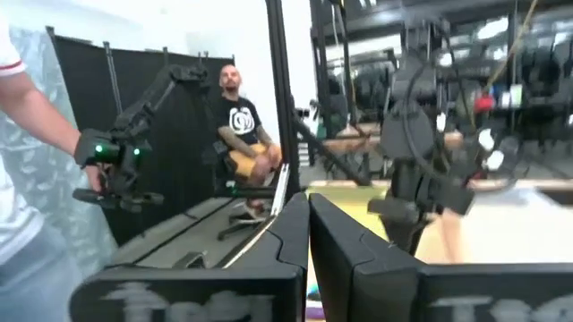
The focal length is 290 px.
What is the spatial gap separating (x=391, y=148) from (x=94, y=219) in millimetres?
2668

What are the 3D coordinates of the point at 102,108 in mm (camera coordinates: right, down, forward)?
(-1642, -476, 2590)

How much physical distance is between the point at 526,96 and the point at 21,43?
5.124 m

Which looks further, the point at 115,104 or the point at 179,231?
the point at 179,231

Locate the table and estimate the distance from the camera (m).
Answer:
(358, 143), 1.824 m

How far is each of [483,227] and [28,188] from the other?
239.7 centimetres

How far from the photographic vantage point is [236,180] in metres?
0.987

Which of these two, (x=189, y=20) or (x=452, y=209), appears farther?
(x=189, y=20)

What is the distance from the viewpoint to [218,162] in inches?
37.33

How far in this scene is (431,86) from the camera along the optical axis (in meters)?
0.416

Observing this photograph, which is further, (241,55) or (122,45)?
(241,55)

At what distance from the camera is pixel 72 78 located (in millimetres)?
2386

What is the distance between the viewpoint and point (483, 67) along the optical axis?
3.547 metres

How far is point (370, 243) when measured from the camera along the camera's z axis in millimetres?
68

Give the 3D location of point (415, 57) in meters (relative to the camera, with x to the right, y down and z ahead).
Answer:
(0.209, -0.167, 0.464)

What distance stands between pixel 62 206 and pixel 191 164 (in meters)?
1.557

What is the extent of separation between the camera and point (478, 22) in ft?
11.364

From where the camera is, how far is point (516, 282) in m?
0.034
